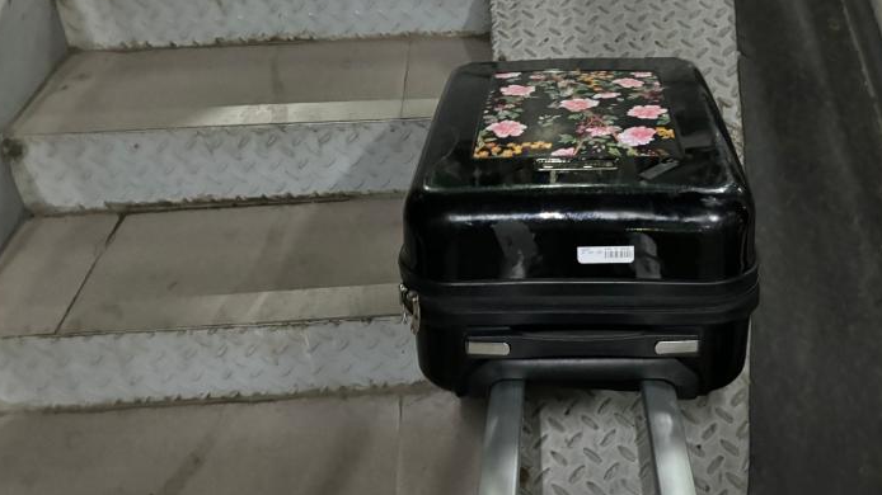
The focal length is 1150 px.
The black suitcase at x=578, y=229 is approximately 1.2 ft in width.
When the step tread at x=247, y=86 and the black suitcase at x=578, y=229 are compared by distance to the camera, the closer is the black suitcase.
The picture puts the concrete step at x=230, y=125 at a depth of 5.1 ft.
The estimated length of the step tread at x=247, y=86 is 2.2 ft.
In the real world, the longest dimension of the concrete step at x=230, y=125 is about 2.2 ft.
